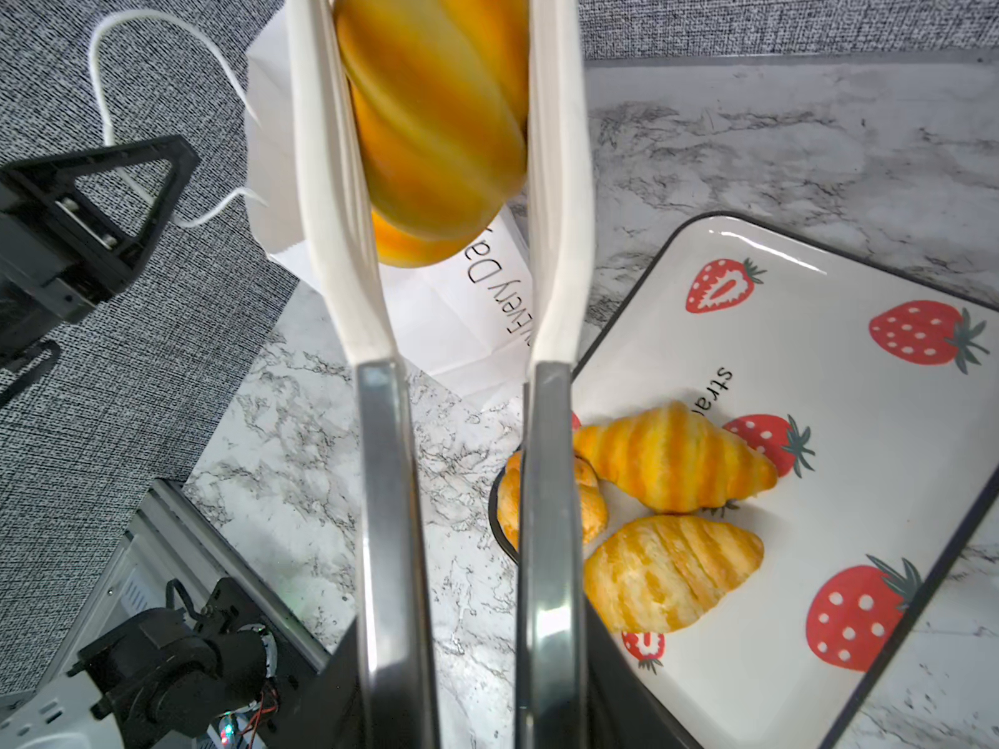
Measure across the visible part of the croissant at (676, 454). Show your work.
True size ≈ 7.7 cm
Endpoints: (646, 506), (701, 415)
Size in pixels = sqrt((701 - 646)^2 + (506 - 415)^2) = 106 px
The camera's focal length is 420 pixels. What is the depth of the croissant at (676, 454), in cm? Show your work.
Distance from the camera = focal length * true size / size in pixels = 420 * 7.7 / 106 = 30.5 cm
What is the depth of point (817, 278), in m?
0.35
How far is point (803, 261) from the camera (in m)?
0.36
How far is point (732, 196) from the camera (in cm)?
41.3
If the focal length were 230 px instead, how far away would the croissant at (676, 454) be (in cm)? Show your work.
Distance from the camera = focal length * true size / size in pixels = 230 * 7.7 / 106 = 16.7 cm
